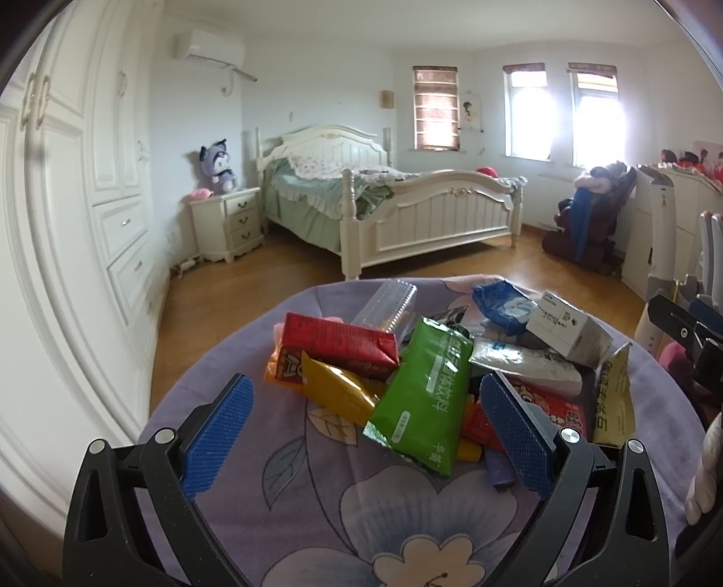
Camera distance of the yellow wrapper located at (336, 393)? A rough figure will do.

about 0.2 m

0.39 m — is the white carton located at (565, 327) closer than that to the camera?

yes

From the camera's point of view, how much farther is the white bed located at (397, 212) than the blue bag located at (501, 305)? A rough figure will do.

about 1.3 m

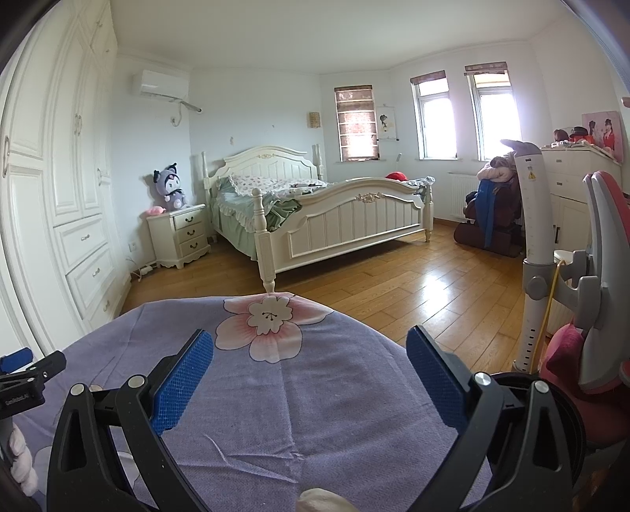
Camera distance of the cloth located at (315, 394)? A rough figure will do.

about 0.2 m

0.6 m — is the spot at pixel (160, 341) closer than that to the camera?

yes

From the camera's point of view, how much farther is the spot at pixel (469, 153) than the spot at pixel (497, 312)? A rough figure will do.

about 1.4 m

